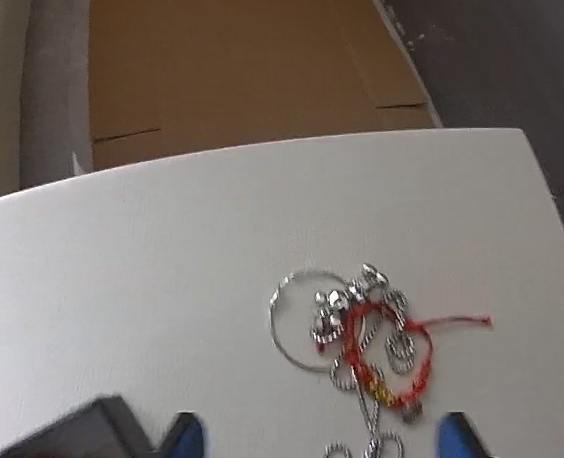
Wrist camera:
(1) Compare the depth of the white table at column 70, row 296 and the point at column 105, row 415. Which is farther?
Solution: the white table
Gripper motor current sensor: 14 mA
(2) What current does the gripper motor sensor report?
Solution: The gripper motor sensor reports 14 mA.
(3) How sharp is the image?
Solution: Somewhat soft and blurry.
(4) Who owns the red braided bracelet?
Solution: The photo can't show who owns the bracelet.
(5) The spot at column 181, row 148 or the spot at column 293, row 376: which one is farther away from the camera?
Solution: the spot at column 181, row 148
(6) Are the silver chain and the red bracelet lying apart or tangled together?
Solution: They are bunched together in a pile, overlapping each other.
